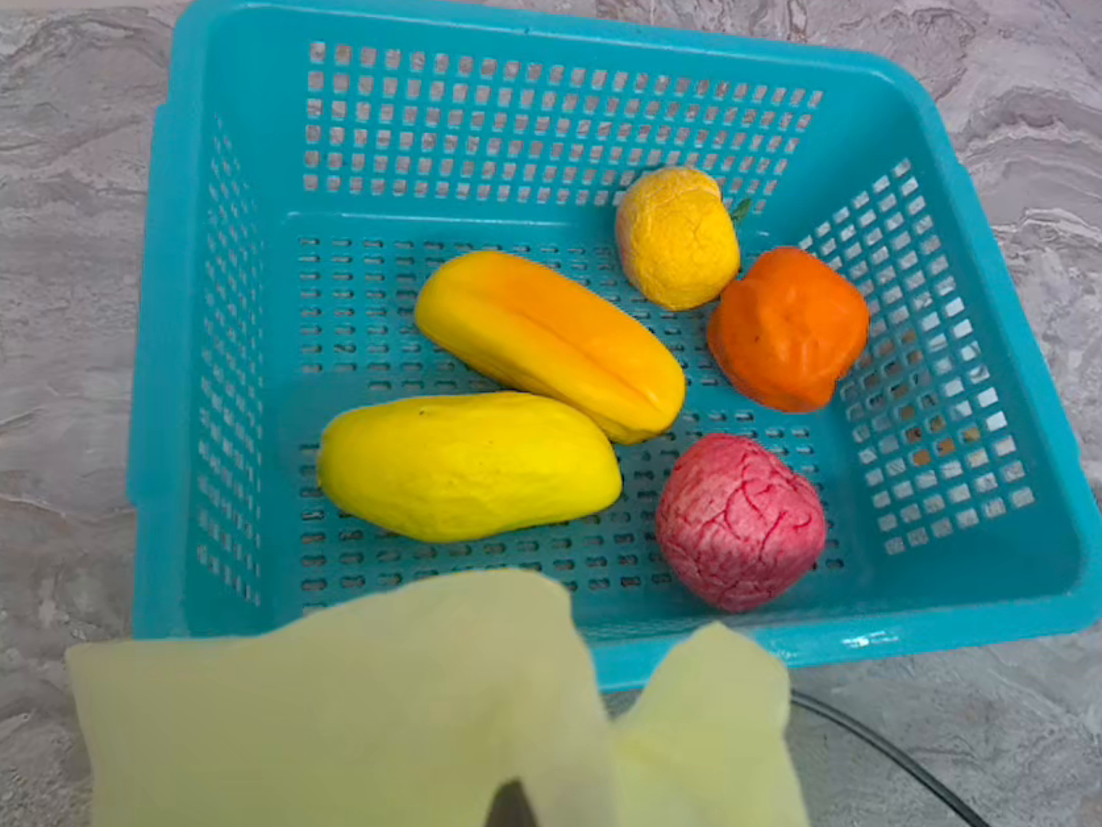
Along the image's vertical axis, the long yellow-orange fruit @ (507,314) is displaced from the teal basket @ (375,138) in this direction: down.
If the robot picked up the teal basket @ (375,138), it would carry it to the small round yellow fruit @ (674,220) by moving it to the right in the frame.
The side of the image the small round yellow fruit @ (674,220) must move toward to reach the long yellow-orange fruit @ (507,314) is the left.
